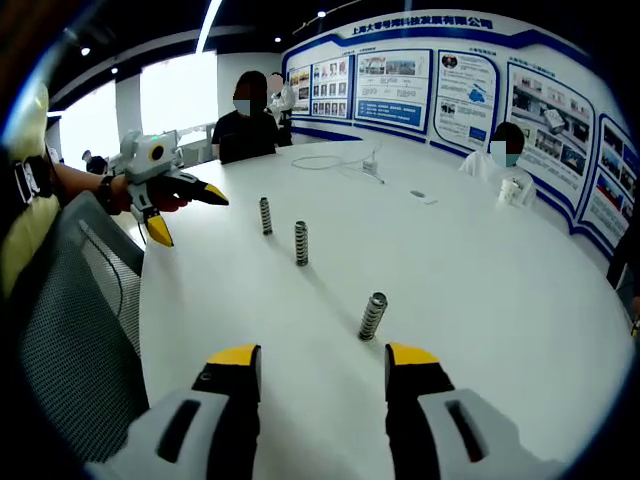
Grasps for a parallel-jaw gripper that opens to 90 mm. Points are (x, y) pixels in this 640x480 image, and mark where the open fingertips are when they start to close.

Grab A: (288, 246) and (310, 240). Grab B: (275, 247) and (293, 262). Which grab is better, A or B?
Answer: A

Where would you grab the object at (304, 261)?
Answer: [[284, 253], [317, 239]]

